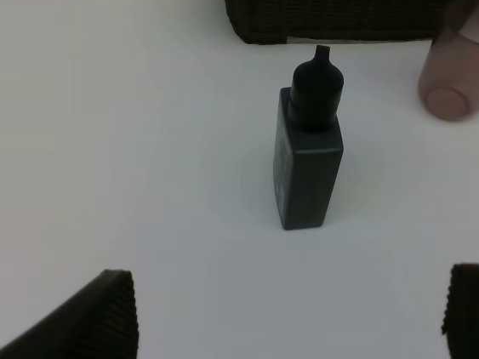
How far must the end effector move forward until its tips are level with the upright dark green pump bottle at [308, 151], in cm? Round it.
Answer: 20cm
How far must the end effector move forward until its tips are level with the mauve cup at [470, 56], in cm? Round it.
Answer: 32cm
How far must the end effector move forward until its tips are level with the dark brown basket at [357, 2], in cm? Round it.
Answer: 41cm
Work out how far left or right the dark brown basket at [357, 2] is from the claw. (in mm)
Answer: right: 77mm
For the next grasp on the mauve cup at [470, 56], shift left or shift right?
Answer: right
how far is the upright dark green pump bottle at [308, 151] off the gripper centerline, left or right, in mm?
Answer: right: 18mm
